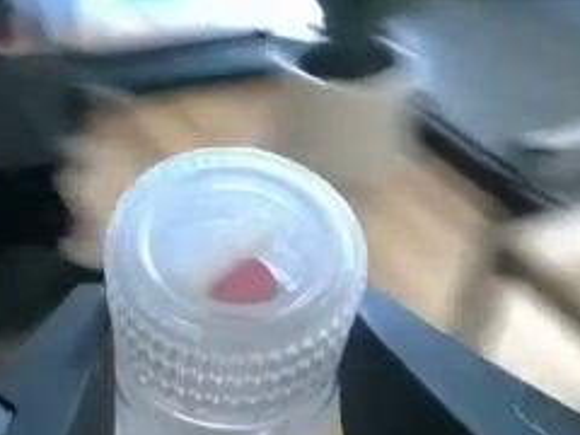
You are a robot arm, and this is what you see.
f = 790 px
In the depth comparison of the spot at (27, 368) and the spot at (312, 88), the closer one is the spot at (27, 368).
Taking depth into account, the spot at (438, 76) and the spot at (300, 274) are 289.0 cm apart.
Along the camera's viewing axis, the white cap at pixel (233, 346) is 9.0 cm out.
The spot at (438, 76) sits 289.3 cm from the camera.
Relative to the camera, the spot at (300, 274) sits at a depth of 9.5 cm.
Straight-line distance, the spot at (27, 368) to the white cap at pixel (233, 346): 2.4 cm.
